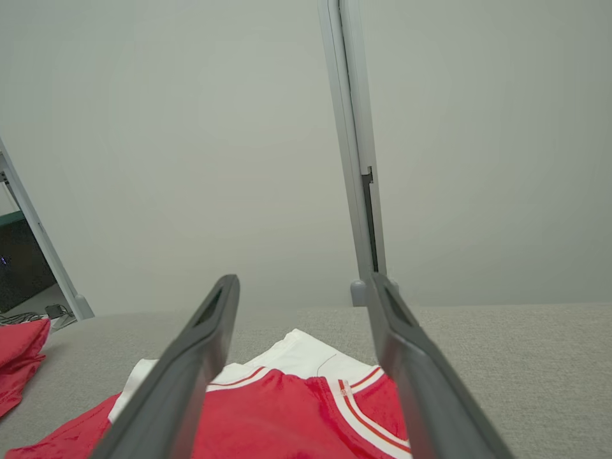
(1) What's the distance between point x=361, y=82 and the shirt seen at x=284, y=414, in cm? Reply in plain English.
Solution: The estimated distance from the shirt seen at x=284, y=414 to point x=361, y=82 is 55.7 cm.
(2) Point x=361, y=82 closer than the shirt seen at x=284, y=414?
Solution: Nope.
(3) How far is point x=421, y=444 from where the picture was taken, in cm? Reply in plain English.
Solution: Looking through the camera, point x=421, y=444 is about 6.4 cm away.
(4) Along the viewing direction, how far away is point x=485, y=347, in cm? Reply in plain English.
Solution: Along the camera's viewing axis, point x=485, y=347 is 30.8 cm out.
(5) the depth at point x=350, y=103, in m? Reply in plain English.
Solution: Relative to the camera, point x=350, y=103 sits at a depth of 0.610 m.
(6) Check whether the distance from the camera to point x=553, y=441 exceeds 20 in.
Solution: Nope.
